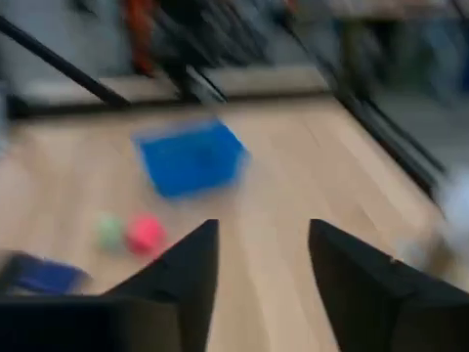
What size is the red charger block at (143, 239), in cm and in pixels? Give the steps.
Real span ≈ 5.0 cm
Edges: (136, 254), (155, 217)
Span in the image = √((155 - 136)² + (254 - 217)²) = 42 px
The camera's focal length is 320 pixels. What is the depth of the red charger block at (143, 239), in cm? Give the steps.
Distance from the camera = focal length · real span / span in the image = 320 · 5.0 / 42 = 38.1 cm
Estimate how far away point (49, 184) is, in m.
0.51
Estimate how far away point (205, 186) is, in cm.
49.7
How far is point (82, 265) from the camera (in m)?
0.39
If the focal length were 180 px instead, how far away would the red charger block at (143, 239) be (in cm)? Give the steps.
Distance from the camera = focal length · real span / span in the image = 180 · 5.0 / 42 = 21.4 cm
